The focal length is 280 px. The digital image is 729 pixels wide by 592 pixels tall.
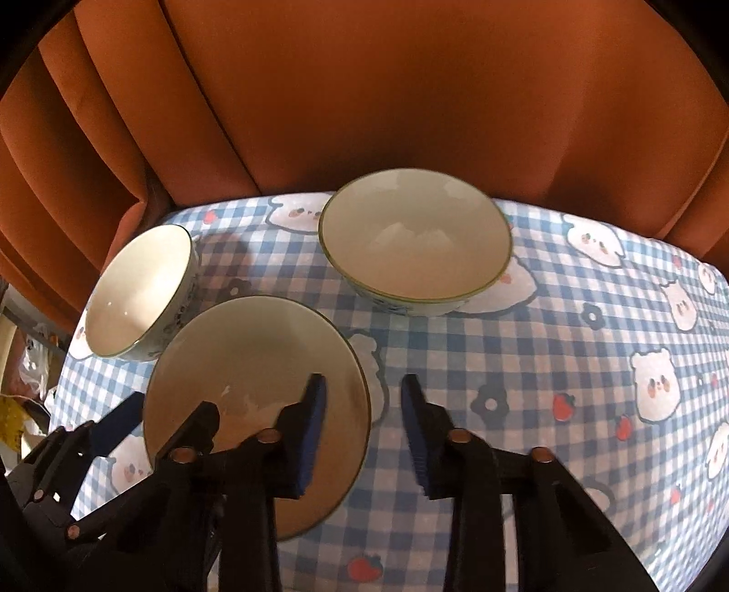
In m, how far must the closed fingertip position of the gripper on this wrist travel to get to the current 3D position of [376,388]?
0.06

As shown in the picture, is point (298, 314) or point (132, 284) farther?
point (132, 284)

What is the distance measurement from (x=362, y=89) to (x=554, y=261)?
243 mm

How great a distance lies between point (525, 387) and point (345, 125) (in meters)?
0.27

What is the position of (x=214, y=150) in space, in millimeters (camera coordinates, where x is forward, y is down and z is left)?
(233, -173, 159)

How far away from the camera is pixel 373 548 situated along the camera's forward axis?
0.430 feet

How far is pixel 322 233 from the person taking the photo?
0.17 metres

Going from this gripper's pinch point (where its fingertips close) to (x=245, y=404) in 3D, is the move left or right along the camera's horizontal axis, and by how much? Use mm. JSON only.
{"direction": "left", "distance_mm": 65}

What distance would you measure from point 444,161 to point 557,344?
0.20 metres

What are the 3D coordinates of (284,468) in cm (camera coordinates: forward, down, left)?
(6.4, 4.1, 2.1)

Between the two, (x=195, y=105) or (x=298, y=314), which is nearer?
(x=298, y=314)

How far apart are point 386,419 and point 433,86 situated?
0.869 feet

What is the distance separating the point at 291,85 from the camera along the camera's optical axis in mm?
180

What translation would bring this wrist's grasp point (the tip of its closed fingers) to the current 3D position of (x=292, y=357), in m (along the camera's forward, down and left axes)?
(0.007, -0.014, 0.036)

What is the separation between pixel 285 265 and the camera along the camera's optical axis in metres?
0.25

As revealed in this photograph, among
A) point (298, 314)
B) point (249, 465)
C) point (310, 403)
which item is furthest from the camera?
point (298, 314)

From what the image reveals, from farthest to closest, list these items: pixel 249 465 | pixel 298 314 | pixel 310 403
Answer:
1. pixel 298 314
2. pixel 310 403
3. pixel 249 465

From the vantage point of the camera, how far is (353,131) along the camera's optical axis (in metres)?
0.23

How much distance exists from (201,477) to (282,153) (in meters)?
0.29

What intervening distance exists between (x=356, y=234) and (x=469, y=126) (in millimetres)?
155

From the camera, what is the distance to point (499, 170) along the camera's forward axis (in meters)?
0.24

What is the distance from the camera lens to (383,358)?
0.649 ft

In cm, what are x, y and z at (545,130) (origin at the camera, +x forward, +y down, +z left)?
(18.2, -17.4, -17.5)

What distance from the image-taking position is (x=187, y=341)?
0.437 feet

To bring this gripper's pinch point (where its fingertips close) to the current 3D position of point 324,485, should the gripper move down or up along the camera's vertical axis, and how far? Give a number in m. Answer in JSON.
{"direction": "down", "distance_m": 0.039}

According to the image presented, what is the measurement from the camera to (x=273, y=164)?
26.7 cm

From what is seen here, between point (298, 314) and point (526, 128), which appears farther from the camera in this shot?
point (526, 128)
